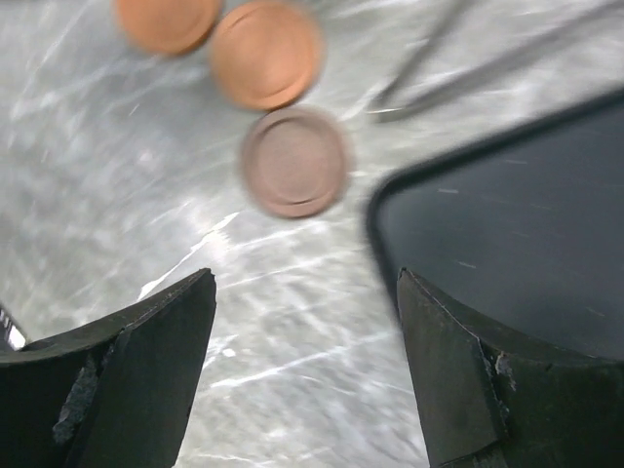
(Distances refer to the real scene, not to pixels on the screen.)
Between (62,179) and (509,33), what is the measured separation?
0.390 metres

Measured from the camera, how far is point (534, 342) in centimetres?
8.2

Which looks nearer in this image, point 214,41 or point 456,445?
point 456,445

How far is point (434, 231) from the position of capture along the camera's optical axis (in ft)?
1.003

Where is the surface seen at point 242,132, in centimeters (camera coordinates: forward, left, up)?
(31.7, 6.4, 8.3)

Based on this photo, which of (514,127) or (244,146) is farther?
(244,146)

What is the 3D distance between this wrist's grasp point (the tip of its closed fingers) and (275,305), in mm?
176

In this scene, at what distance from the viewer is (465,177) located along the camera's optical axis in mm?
303

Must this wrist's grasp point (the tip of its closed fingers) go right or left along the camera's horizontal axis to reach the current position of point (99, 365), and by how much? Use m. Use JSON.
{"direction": "left", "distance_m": 0.037}

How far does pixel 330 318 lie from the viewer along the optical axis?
0.314m

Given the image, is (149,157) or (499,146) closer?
(499,146)

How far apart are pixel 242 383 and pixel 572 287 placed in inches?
10.93

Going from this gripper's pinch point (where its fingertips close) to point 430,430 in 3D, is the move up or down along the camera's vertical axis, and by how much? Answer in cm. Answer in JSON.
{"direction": "down", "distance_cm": 3.7}

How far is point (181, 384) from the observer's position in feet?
0.378

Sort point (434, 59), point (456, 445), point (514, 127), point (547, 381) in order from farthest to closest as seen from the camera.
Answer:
point (434, 59) > point (514, 127) > point (456, 445) > point (547, 381)

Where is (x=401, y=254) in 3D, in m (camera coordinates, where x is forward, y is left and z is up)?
(0.308, -0.066, -0.018)

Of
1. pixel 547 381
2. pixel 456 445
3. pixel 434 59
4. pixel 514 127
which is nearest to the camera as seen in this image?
pixel 547 381

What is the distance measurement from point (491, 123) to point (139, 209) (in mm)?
298

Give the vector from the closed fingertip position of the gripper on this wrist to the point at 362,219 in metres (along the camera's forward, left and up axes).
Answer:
(0.161, -0.040, 0.028)

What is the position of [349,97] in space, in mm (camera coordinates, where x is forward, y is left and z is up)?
(310, -25, 109)

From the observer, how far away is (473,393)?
7.6 centimetres

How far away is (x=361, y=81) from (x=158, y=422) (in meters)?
0.281

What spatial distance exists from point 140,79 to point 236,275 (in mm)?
185

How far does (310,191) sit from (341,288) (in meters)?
0.082

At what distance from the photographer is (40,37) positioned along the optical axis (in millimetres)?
330

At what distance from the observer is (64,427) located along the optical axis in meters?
0.065

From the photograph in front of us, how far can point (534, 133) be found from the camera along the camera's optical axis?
11.65 inches
